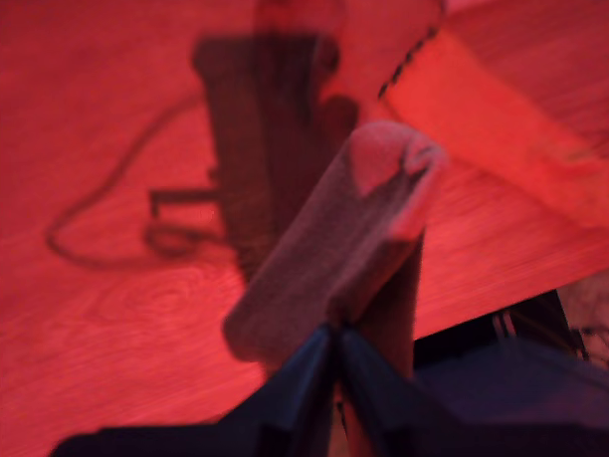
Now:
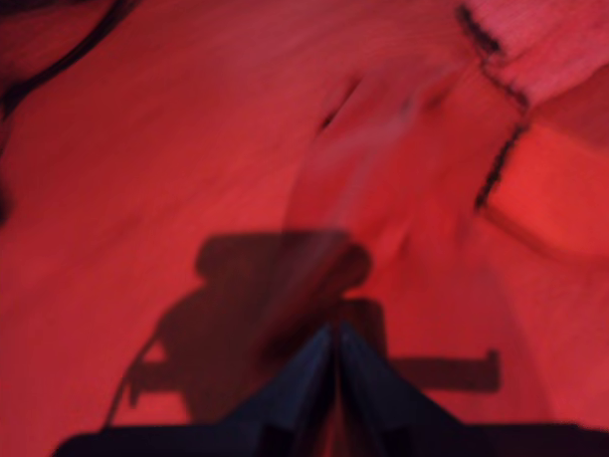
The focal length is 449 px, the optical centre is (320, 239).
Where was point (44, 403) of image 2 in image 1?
[7, 240]
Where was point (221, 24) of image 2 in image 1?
out of view
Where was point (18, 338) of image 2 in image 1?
out of view
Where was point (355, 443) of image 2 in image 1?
on the gripper
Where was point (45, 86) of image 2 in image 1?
out of view
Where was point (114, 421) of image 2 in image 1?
[63, 257]
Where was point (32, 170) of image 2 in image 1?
out of view
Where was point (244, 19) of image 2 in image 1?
out of view
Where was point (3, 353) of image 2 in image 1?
out of view
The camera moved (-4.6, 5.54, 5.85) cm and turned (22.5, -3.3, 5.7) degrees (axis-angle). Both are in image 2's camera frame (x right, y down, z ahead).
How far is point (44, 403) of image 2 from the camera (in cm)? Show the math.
Match in image 1: (7, 240)
Lens distortion: small
Without the rotation = (7, 240) rotated by (-22.5, 3.3, -5.7) degrees = (27, 455)
Shift in y = 455 - 403 = 52 px
Pixels from centre = 455 - 239 = 216 px
Depth = (focal length * move down - pixels from centre * move ahead) / shift = (449 * 5.54 - 216 * 5.85) / 52 = (2487.46 - 1263.6) / 52 = 1223.86 / 52 = 23.5 cm
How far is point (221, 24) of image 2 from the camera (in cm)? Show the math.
Match in image 1: out of view, so can't triangulate
Depth ~ 30.0 cm
